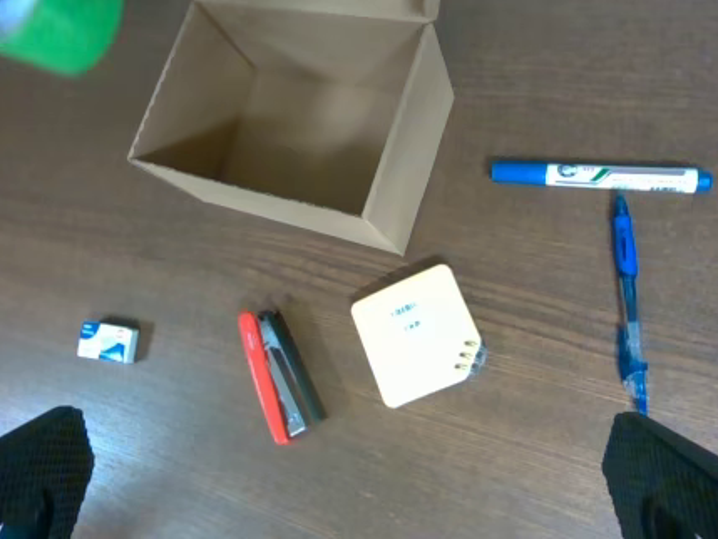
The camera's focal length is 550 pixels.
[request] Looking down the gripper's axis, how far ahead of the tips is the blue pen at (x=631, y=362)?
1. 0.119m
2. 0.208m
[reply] 2. 0.208m
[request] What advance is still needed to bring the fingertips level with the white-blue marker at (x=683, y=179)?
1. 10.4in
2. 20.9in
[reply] 1. 10.4in
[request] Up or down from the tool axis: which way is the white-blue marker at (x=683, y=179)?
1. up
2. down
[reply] 2. down
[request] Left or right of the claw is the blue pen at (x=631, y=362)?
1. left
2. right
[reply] 2. right
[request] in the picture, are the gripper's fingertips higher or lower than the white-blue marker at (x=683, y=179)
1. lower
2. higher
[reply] 1. lower
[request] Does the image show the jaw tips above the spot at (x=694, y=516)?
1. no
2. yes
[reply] 2. yes
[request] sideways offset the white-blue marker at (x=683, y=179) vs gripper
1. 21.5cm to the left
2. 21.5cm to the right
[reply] 2. 21.5cm to the right
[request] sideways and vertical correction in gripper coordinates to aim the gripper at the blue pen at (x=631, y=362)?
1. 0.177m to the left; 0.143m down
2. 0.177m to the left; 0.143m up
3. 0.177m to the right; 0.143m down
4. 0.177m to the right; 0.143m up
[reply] 3. 0.177m to the right; 0.143m down
